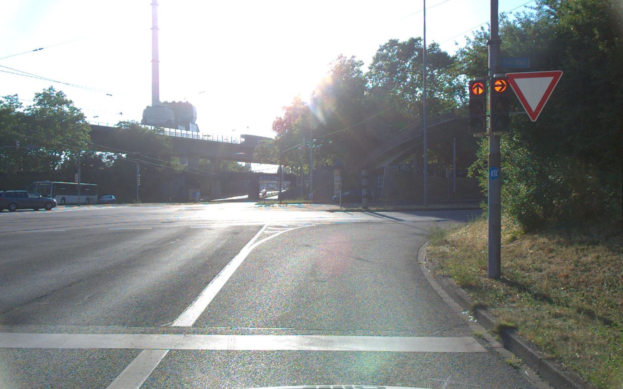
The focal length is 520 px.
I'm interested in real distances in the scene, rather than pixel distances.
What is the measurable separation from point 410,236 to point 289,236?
398 cm

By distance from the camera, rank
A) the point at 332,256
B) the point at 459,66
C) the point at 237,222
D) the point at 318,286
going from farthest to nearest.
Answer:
the point at 237,222 > the point at 459,66 > the point at 332,256 > the point at 318,286

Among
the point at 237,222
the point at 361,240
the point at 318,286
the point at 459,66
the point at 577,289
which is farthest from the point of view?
the point at 237,222

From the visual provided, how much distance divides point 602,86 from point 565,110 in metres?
0.75

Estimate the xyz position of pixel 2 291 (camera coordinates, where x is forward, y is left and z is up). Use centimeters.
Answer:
(773, 464, -141)

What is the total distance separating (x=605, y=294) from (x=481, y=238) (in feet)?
21.1

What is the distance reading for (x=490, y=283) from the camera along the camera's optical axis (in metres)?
7.99

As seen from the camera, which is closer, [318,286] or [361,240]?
[318,286]

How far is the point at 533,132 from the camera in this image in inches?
425

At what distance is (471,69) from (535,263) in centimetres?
502

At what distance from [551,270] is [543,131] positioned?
388cm

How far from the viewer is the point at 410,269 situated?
10.3 meters

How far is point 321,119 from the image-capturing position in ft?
259

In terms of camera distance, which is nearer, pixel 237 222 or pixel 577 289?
pixel 577 289

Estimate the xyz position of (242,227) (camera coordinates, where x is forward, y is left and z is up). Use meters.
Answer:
(19.97, 2.84, -1.31)

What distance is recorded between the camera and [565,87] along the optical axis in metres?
9.86

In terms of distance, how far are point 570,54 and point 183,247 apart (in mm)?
9789

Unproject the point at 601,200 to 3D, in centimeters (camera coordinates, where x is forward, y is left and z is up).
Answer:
(949, -515, -16)

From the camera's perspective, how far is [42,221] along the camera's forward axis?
80.9ft

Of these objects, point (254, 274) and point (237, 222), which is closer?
point (254, 274)

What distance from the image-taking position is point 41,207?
39.5m

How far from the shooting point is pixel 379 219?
83.2 ft

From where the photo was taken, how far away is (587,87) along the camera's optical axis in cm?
966
